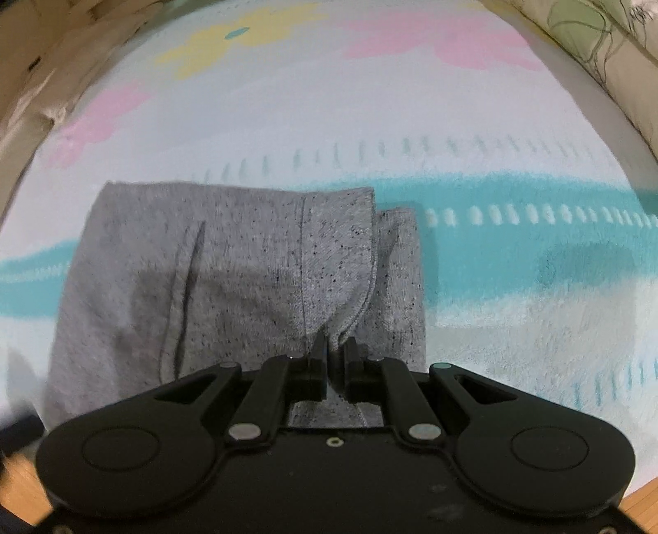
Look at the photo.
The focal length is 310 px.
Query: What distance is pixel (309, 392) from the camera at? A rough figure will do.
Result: Roughly 10 centimeters
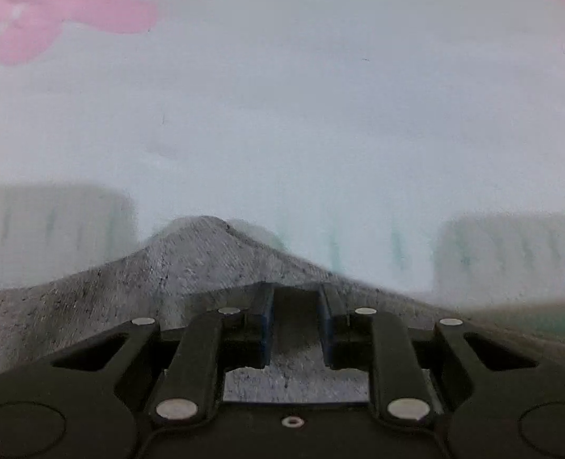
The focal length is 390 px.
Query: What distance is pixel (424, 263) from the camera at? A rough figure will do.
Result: Roughly 17 centimeters
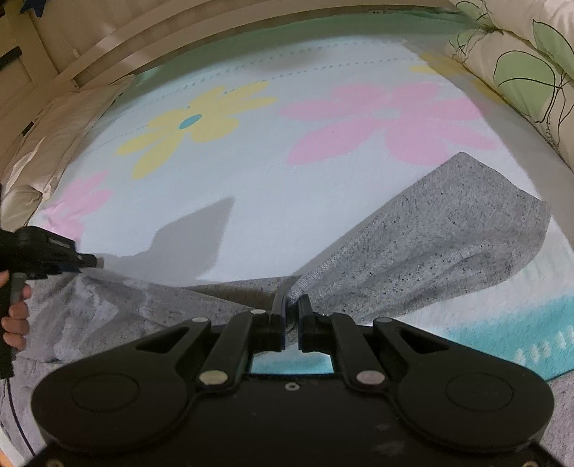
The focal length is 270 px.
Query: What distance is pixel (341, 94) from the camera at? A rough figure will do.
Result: Roughly 42 centimeters
